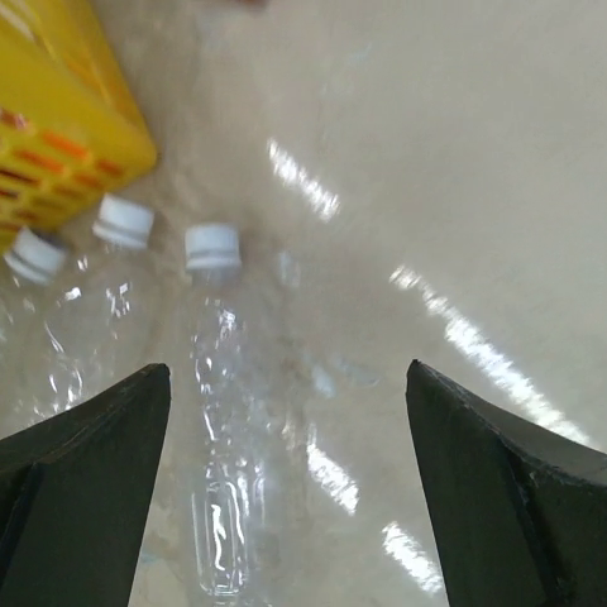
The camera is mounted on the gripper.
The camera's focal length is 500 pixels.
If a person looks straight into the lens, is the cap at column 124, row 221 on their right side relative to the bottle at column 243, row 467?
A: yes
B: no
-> A
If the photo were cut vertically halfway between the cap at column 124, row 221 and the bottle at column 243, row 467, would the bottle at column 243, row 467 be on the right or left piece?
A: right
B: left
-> A
